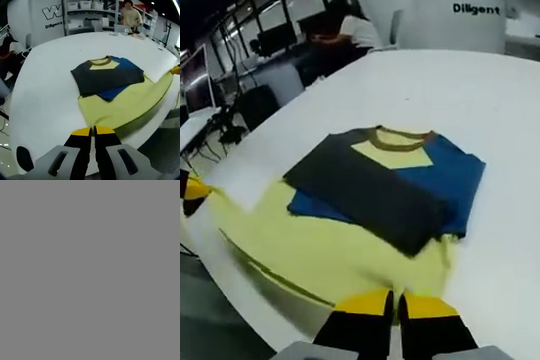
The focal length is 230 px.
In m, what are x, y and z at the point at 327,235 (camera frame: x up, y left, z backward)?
(-0.078, 0.048, -0.316)

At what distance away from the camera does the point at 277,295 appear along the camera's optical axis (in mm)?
266

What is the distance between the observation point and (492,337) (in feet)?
0.519

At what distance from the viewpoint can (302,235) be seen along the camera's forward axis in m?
0.326

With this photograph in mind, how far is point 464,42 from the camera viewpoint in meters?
2.022

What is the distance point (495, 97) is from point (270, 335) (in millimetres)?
679

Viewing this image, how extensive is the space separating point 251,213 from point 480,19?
2.709 meters

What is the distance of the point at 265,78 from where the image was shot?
2.248 meters

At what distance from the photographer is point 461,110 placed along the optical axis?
1.524 feet

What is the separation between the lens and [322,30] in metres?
1.998

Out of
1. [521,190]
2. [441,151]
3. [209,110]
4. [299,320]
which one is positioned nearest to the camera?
[299,320]

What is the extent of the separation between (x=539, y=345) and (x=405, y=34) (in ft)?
8.539

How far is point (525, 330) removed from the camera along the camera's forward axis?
0.480ft

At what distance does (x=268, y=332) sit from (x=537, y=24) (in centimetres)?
251.5

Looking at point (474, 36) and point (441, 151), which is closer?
point (441, 151)

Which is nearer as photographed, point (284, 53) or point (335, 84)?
point (335, 84)

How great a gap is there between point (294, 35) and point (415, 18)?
5.287 feet

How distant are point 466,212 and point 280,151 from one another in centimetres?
44.6

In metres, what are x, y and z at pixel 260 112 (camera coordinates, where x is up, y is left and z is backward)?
(0.798, 1.203, -2.412)

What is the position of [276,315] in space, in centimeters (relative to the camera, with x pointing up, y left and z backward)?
(-17.5, 11.7, -24.3)

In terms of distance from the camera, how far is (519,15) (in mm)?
1236

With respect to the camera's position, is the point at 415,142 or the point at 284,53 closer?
the point at 415,142

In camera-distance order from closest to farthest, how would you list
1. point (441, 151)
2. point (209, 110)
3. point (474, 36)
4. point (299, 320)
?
point (299, 320) < point (441, 151) < point (209, 110) < point (474, 36)
